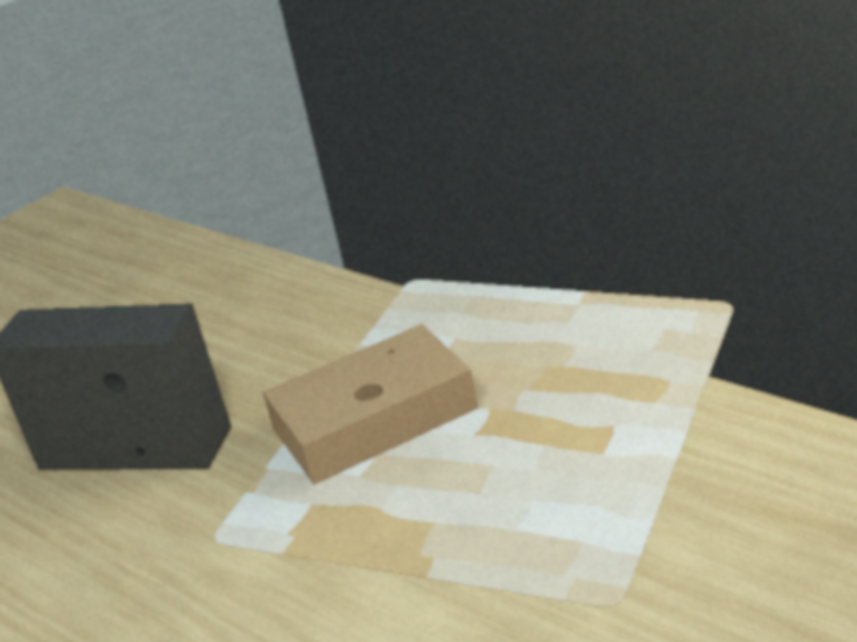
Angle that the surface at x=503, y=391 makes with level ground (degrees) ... 0
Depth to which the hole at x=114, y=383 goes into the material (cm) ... 0.7
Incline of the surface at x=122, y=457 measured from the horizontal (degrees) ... 90
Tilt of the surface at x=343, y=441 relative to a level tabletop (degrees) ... 90
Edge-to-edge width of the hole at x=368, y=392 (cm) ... 2.1
